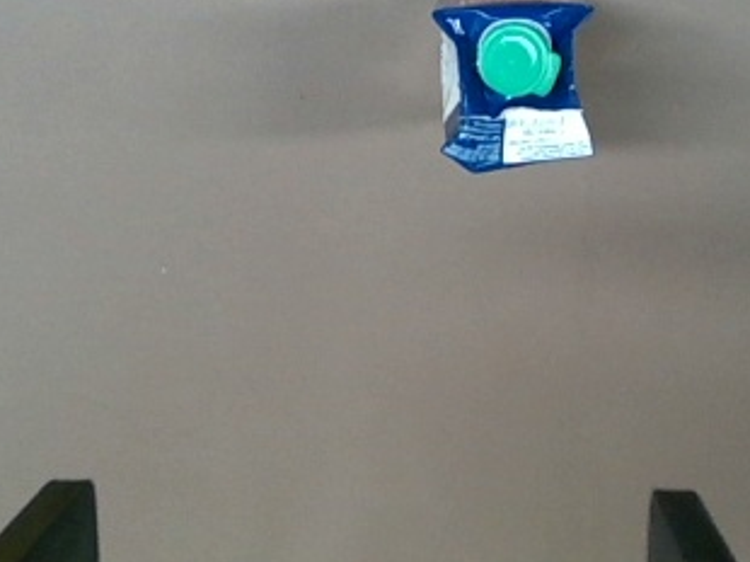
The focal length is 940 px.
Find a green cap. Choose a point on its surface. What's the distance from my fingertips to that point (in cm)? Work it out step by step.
Where the fingertips would meet: at (374, 542), depth ≈ 16.4 cm
Green cap: at (518, 66), depth ≈ 40.1 cm
Ahead = object depth − fingertip depth = 40.1 − 16.4 = 23.7 cm
Right of the fingertips ≈ 4.7 cm
Down from the fingertips ≈ -11.4 cm
Total distance = √(ahead² + right² + down²) = √(23.7² + 4.7² + (-11.4)²) = 26.7 cm
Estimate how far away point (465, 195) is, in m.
0.622
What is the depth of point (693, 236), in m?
0.624
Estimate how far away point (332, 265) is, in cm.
63.7
